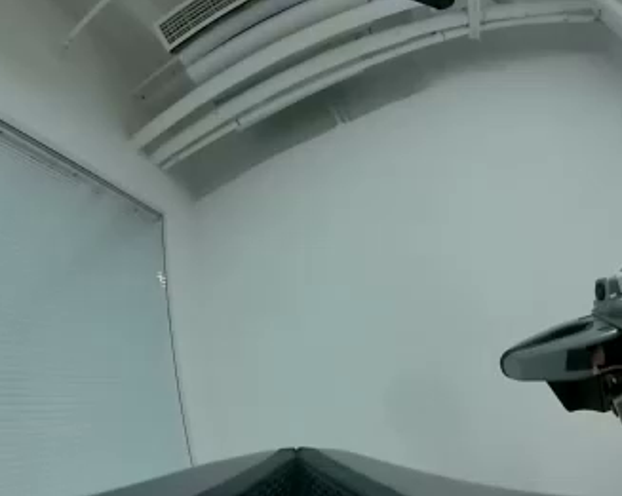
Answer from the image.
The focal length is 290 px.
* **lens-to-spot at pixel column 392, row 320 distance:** 123 centimeters.
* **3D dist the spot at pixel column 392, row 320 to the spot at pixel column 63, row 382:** 130 centimeters.
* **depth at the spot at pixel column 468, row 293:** 118 centimeters.
